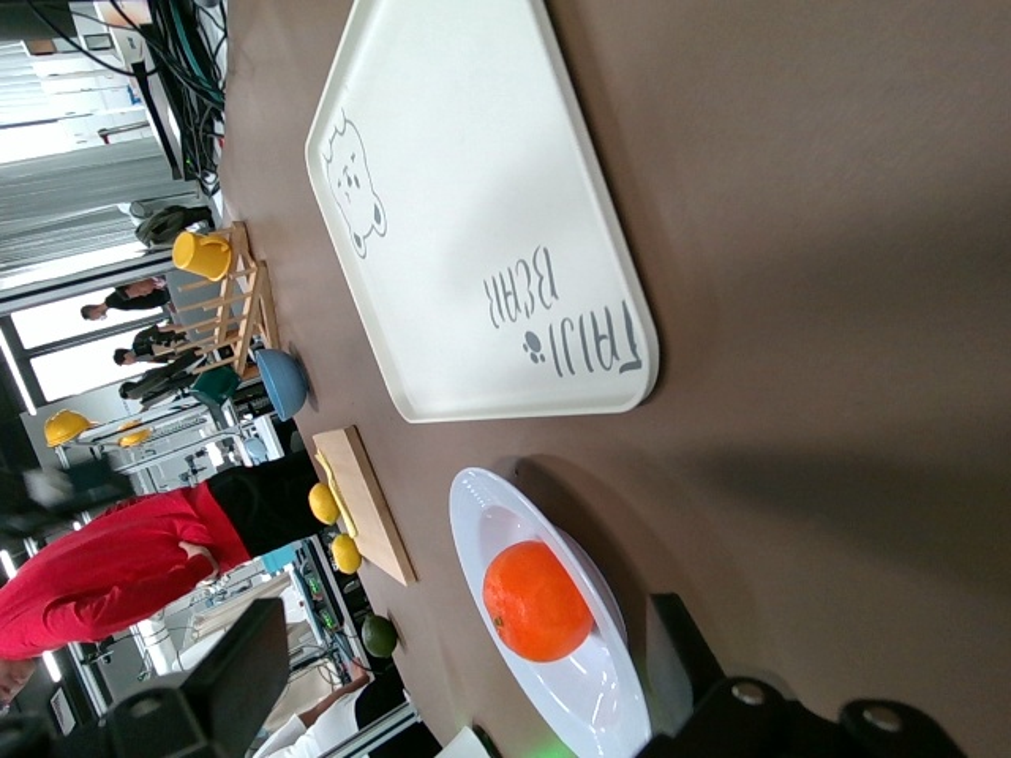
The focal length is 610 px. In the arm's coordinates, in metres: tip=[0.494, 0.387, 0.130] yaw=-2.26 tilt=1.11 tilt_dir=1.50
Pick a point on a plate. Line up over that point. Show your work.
Plate: pixel (474, 521)
Spot straight below the gripper: (782, 430)
Gap right in the image: about -0.180 m
Gap up in the image: about -0.213 m
Image right, in the arm's axes = (cos(yaw), sin(yaw)) = (cos(-2.26), sin(-2.26)) = (-0.636, -0.772)
Image up, in the arm's axes = (-sin(yaw), cos(yaw)) = (0.772, -0.636)
Move = gap right * image right + gap up * image up = -0.180 * (-0.636, -0.772) + (-0.213) * (0.772, -0.636) = (-0.050, 0.274) m
New position = tip + move = (0.494, 0.387) + (-0.050, 0.274) = (0.444, 0.661) m
Length of the move = sqrt((-0.050)^2 + 0.274^2) = 0.279 m
Already lined up (within 0.02 m)? 0.279 >= 0.02, so no
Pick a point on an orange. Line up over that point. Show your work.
Orange: pixel (537, 599)
Spot straight below the gripper: (782, 430)
Gap right in the image: about -0.084 m
Gap up in the image: about -0.178 m
Image right, in the arm's axes = (cos(yaw), sin(yaw)) = (cos(-2.26), sin(-2.26)) = (-0.636, -0.772)
Image up, in the arm's axes = (-sin(yaw), cos(yaw)) = (0.772, -0.636)
Move = gap right * image right + gap up * image up = -0.084 * (-0.636, -0.772) + (-0.178) * (0.772, -0.636) = (-0.084, 0.178) m
New position = tip + move = (0.494, 0.387) + (-0.084, 0.178) = (0.410, 0.565) m
Length of the move = sqrt((-0.084)^2 + 0.178^2) = 0.197 m
Already lined up (within 0.02 m)? 0.197 >= 0.02, so no
